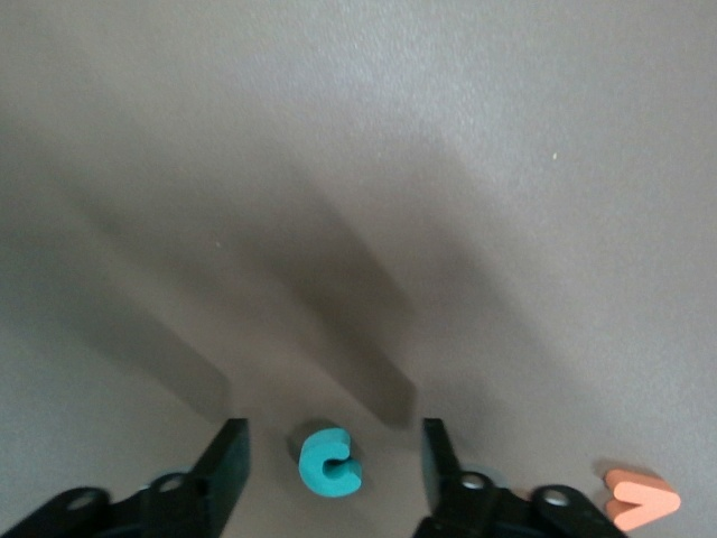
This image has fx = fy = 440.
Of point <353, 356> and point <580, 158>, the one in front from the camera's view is point <580, 158>.
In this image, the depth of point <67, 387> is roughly 16.3 cm.
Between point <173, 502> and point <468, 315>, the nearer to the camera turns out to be point <173, 502>.
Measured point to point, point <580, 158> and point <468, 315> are 6.1 cm apart.
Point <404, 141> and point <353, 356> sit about 7.5 cm from each other.
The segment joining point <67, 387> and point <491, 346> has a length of 15.8 cm.
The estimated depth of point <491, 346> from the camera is 15.3 cm.
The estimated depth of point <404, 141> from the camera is 13.5 cm.
